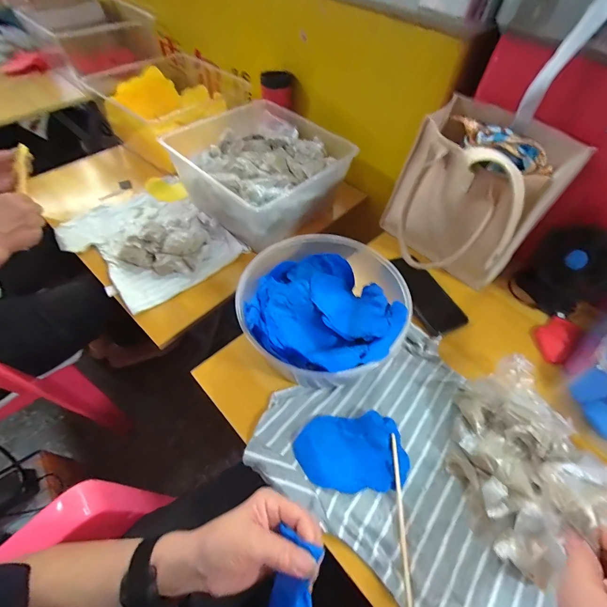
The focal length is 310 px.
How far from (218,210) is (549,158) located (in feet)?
1.89

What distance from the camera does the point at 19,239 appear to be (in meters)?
0.49

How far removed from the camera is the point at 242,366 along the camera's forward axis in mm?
505

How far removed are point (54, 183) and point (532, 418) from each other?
113.8cm

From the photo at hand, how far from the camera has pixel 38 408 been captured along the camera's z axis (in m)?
0.93

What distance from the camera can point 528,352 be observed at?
0.49m

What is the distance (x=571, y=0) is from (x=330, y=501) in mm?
678

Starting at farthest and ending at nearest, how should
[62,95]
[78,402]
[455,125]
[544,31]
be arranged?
[62,95]
[78,402]
[455,125]
[544,31]

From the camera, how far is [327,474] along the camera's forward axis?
384 mm

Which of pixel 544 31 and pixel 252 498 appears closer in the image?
pixel 252 498

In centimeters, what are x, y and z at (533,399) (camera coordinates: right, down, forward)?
(29.1, 12.1, 39.8)

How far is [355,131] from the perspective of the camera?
2.907 feet

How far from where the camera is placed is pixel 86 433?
2.877 ft

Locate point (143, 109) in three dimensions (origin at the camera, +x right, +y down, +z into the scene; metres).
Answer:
(-0.486, -0.589, 0.953)

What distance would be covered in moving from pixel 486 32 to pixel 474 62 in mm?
41

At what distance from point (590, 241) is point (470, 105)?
0.29m

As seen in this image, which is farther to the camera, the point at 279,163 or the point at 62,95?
the point at 62,95

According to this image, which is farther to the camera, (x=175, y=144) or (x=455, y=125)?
(x=175, y=144)

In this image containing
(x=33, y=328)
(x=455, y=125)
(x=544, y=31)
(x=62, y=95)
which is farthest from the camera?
(x=62, y=95)

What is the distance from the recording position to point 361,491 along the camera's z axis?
1.232 feet

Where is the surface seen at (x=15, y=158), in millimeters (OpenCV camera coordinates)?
(-560, -282, 611)

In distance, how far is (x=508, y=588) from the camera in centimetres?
33.1

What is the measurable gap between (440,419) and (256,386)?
28.3cm
